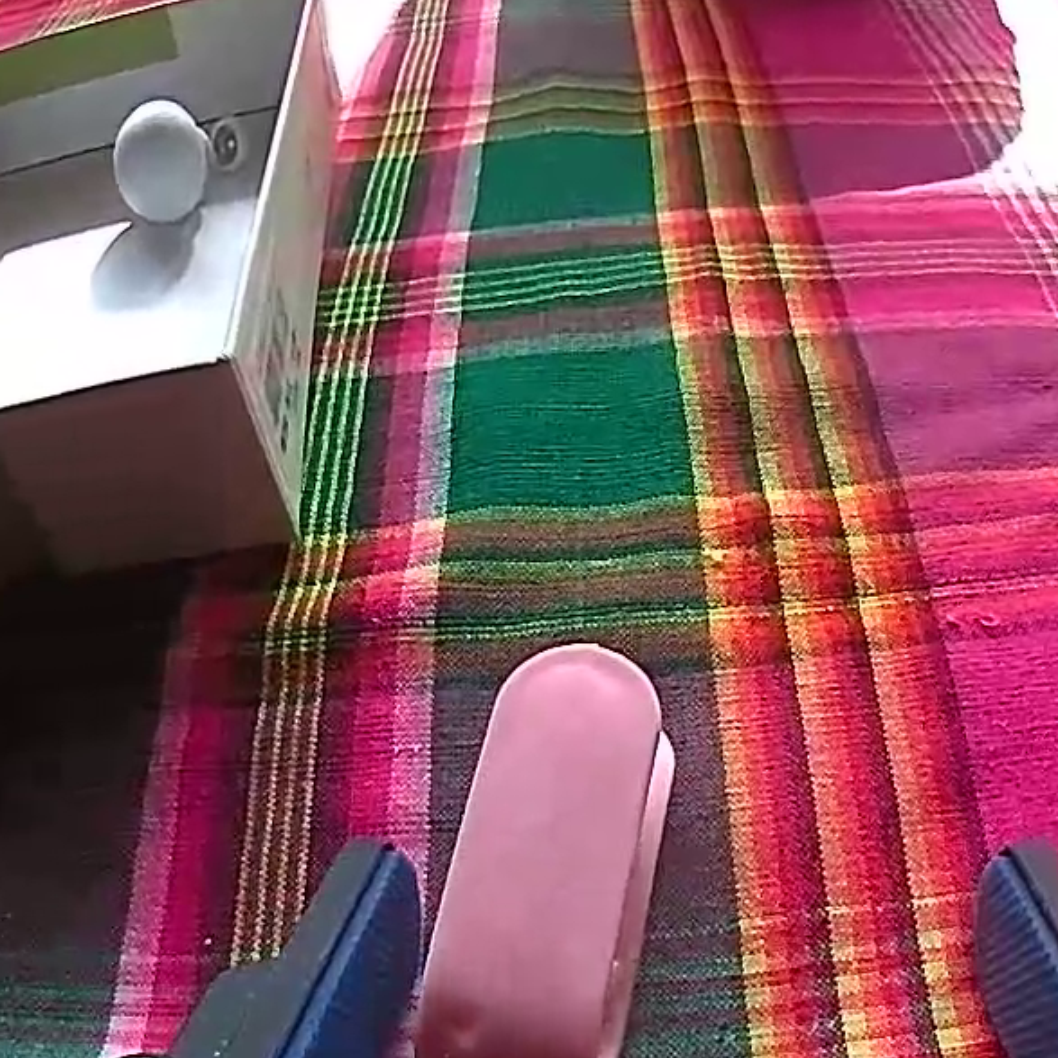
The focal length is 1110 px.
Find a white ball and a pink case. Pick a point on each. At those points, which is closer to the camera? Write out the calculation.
White ball: pixel (159, 145), depth ~ 19.4 cm
Pink case: pixel (539, 918), depth ~ 10.2 cm
Compare the depths: 10.2 < 19.4
Closer: pink case
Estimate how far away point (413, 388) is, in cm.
17.8
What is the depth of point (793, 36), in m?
0.263
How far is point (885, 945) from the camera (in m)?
0.120
